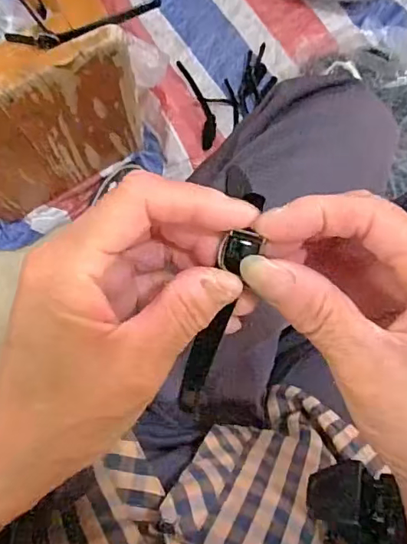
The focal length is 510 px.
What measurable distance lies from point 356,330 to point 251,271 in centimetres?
4.2

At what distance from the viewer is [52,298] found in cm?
17.0

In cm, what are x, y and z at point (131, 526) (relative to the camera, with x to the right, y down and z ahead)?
(-3.7, 13.0, 27.0)

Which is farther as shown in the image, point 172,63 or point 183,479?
point 172,63

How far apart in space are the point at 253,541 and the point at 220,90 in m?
0.618

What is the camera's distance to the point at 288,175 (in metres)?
0.375

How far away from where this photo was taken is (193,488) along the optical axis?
28.5 cm

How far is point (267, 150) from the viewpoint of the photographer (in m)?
0.377

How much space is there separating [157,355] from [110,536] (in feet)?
0.449

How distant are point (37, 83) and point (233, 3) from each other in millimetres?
463

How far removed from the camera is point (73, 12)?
16.60 inches

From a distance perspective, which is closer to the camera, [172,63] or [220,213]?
[220,213]

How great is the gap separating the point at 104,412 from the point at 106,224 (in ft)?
0.209

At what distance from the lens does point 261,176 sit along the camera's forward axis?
1.255 feet

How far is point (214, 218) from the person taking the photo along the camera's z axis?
186 millimetres

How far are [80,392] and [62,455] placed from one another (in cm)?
2.2

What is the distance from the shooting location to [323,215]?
183 mm

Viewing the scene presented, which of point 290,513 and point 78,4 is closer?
point 290,513

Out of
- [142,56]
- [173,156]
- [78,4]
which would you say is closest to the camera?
[78,4]

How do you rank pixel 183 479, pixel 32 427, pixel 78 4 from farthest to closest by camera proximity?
1. pixel 78 4
2. pixel 183 479
3. pixel 32 427

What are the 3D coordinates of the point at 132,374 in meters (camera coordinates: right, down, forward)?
(-0.025, 0.035, 0.180)

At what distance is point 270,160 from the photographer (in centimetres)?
37.8

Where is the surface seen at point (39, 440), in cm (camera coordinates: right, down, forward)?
(-5.6, 5.7, 17.6)
